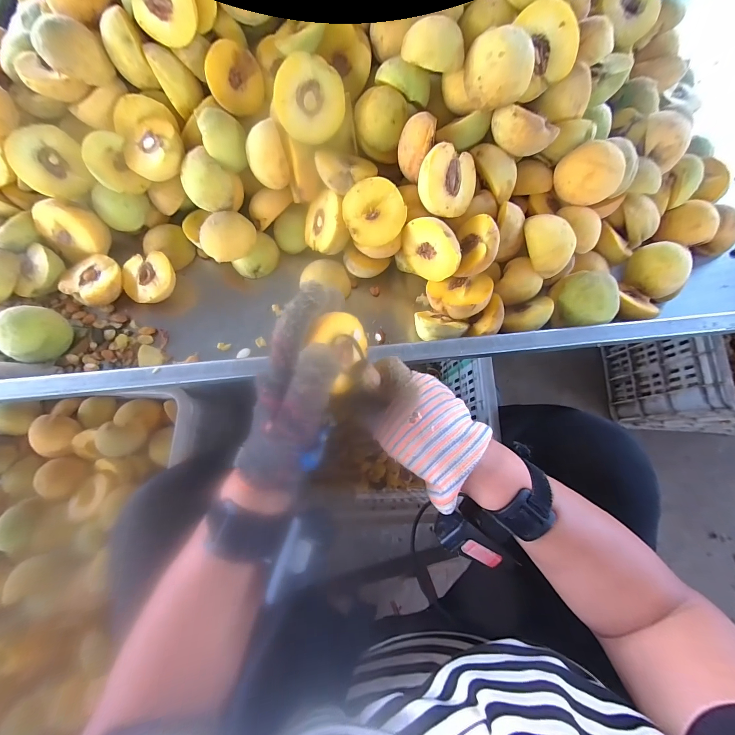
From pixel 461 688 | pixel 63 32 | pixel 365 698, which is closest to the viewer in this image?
pixel 461 688

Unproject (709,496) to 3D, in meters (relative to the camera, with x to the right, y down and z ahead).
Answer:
(0.768, 0.289, 0.705)

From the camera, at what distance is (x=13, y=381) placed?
328 millimetres

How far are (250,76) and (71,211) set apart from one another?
0.266m

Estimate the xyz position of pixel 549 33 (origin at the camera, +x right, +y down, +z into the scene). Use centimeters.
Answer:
(17.7, -32.5, 30.6)

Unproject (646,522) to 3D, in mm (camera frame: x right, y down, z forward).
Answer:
(291, 161, 328)

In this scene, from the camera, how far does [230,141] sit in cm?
35.4

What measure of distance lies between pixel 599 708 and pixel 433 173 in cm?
43.0

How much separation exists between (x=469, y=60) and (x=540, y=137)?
4.13 inches

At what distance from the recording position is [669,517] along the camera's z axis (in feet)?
2.294

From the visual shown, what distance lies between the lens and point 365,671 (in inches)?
10.56

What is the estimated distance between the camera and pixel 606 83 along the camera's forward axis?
33.4cm

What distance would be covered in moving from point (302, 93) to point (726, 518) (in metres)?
1.121

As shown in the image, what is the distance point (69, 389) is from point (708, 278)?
83.6 cm

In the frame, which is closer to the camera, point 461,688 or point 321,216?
point 461,688

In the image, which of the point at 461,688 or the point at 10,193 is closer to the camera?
the point at 461,688

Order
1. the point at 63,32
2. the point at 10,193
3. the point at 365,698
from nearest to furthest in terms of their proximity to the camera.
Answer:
the point at 365,698 < the point at 63,32 < the point at 10,193

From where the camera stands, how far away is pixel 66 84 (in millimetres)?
337

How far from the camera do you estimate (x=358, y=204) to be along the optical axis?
0.341 meters

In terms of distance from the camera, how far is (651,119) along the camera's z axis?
0.380m

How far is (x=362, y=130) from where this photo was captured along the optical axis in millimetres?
348

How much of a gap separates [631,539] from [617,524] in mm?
13

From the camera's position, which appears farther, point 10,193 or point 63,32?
point 10,193
